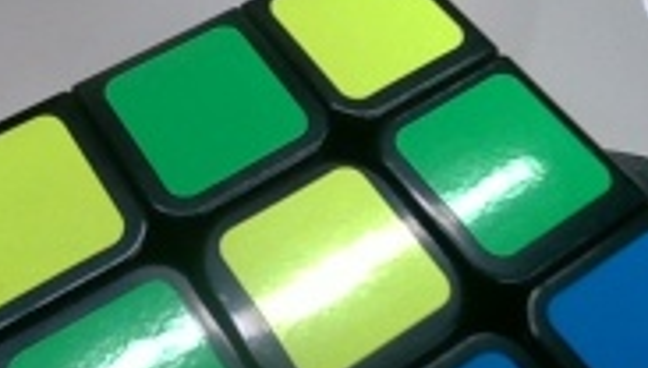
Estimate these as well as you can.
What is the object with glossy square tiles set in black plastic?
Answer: It is a puzzle cube.
depth from camera for the puzzle cube near [309, 299]
(Unit: m)
Answer: 0.069 metres
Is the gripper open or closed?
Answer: I can't tell, because the gripper's fingers can't be clearly seen in this photo.
Tell me the distance from the viewpoint to the spot at pixel [370, 153]. (Unit: m)
Answer: 0.077 metres
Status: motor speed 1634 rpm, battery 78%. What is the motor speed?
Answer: The motor speed is 1634 rpm.
Compute the depth of the spot at pixel [628, 76] in camera coordinates. (Unit: m)
Answer: 0.199 metres
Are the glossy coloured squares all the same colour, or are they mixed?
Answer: The squares are mixed in colour.
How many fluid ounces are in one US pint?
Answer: There are 16 US fluid ounces in one US pint.
